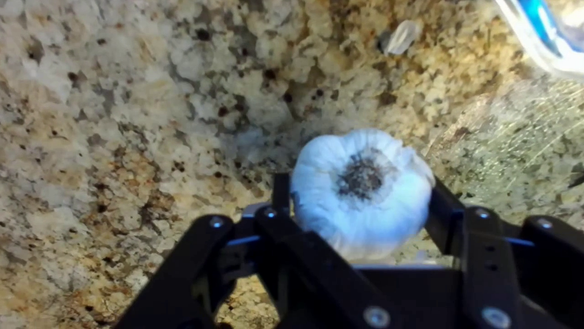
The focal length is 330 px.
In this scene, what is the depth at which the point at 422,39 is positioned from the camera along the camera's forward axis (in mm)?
161

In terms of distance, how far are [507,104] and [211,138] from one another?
160 millimetres

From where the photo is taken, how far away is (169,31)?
165mm

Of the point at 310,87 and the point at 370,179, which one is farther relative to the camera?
the point at 310,87

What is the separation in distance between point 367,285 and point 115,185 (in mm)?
186

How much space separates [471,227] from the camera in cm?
11.6

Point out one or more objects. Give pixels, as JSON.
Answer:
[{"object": "glass bowl", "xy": [525, 41]}]

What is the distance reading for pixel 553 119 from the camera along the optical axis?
6.96 inches

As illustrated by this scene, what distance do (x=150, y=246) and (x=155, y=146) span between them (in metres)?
0.08

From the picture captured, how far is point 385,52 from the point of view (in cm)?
16.5

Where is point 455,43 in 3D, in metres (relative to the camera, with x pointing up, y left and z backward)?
(0.059, -0.078, -0.161)

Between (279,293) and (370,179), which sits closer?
(279,293)

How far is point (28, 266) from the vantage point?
0.816 feet

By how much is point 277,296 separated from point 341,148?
0.252 ft

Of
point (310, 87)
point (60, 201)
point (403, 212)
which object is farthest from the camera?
point (60, 201)

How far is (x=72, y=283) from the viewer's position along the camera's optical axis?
0.26m

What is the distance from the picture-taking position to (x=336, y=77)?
172 millimetres

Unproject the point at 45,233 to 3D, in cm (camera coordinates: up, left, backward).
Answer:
(-4.7, 17.2, -23.3)
